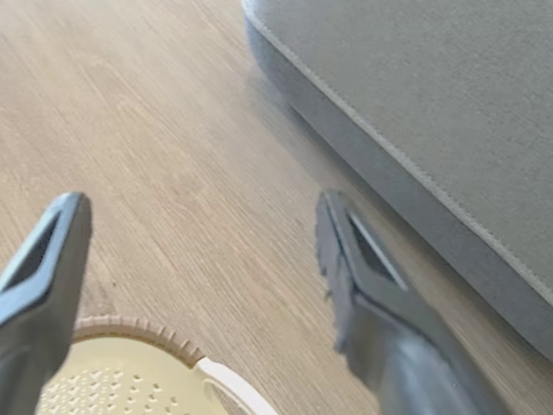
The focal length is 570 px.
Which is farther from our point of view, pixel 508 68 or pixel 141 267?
pixel 141 267

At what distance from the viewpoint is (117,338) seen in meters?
0.32

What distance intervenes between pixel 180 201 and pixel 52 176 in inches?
5.06

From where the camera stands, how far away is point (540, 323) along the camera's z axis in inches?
19.99

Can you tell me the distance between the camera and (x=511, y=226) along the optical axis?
47.4 centimetres

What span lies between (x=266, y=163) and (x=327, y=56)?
15.1 centimetres

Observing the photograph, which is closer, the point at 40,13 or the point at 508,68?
the point at 508,68

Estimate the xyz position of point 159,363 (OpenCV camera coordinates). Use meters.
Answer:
(-0.068, 0.088, 0.332)

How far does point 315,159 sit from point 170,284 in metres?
0.24

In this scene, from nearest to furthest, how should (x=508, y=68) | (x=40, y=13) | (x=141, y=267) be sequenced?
(x=508, y=68) → (x=141, y=267) → (x=40, y=13)

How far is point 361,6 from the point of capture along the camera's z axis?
0.48 metres

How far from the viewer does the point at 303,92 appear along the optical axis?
588 mm

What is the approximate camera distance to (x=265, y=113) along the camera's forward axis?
677 millimetres

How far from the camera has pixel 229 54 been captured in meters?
0.72

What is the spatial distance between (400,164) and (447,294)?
6.25 inches

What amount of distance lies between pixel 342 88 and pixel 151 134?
21.4 cm

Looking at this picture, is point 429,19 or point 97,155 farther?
point 97,155

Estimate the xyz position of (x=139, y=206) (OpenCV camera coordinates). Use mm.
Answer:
(-135, -2, 551)

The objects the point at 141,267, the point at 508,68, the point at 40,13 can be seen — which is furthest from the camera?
the point at 40,13

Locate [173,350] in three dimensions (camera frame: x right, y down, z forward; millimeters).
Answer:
(-58, 79, 324)

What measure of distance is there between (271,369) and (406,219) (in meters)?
0.20

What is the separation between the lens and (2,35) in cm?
62.2

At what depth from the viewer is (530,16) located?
1.317 feet
